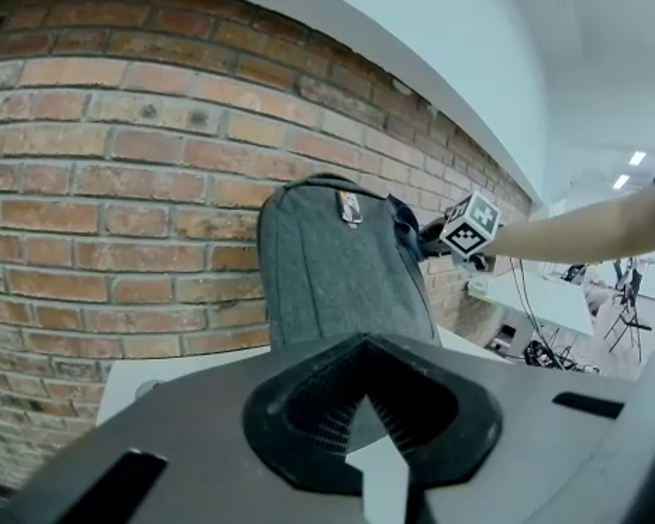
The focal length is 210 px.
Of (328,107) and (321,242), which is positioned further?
(328,107)

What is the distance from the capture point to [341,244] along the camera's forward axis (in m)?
0.333

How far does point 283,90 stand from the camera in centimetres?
32.9

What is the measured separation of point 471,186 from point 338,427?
0.972 metres

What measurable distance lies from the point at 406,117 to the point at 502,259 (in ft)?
4.267

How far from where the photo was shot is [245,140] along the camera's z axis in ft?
1.093

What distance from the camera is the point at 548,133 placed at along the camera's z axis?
106.7 centimetres

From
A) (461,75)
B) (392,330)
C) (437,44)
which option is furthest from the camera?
(461,75)

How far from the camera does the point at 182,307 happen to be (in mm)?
364

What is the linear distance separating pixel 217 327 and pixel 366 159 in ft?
1.612

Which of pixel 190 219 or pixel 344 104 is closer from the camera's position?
pixel 190 219

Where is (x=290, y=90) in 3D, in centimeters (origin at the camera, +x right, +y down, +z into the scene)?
(-8.2, -32.6, 33.3)

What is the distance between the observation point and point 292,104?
346mm

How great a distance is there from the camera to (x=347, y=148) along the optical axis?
0.430 metres

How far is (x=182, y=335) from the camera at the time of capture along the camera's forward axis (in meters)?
0.376

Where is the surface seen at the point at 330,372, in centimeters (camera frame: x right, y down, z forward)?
(0.0, 4.7, 8.7)

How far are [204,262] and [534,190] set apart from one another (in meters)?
1.819

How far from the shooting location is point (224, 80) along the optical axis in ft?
0.912

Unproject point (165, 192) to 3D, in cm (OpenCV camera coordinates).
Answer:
(-26.9, -10.4, 30.1)

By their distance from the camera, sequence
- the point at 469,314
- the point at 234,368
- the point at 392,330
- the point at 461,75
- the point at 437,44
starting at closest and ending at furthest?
the point at 234,368, the point at 392,330, the point at 437,44, the point at 461,75, the point at 469,314

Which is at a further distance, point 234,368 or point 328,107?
point 328,107

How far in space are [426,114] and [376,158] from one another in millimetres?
264

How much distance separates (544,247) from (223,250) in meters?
0.549
